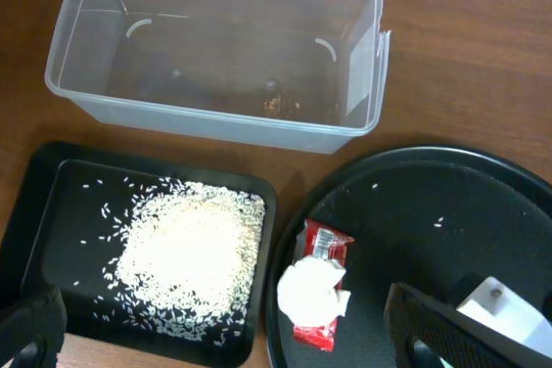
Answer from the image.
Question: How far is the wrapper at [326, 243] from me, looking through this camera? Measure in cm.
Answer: About 32.8cm

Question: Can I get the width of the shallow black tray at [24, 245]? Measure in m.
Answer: About 0.271m

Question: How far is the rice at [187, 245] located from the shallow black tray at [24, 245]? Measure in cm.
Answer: About 18.0cm

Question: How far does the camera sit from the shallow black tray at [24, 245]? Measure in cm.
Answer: About 36.2cm

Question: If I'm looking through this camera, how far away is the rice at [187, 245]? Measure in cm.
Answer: About 36.9cm

